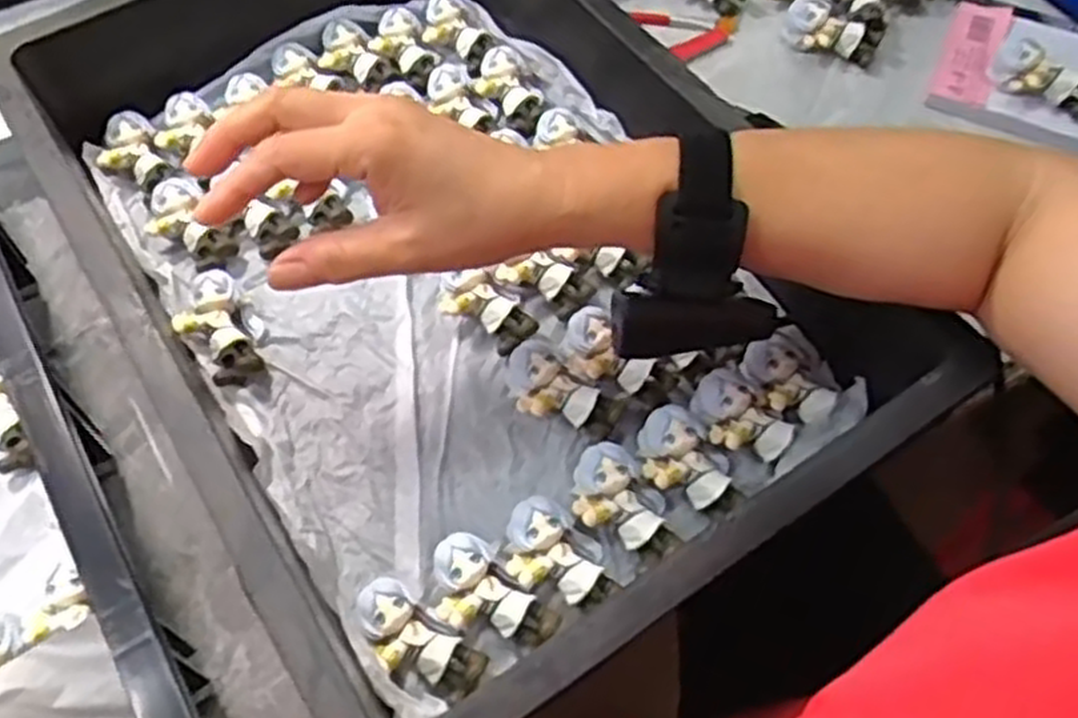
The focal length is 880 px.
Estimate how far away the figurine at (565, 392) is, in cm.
45.0
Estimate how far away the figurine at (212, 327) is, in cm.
47.8
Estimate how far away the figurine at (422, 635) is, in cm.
39.2
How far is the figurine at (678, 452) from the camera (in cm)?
43.1
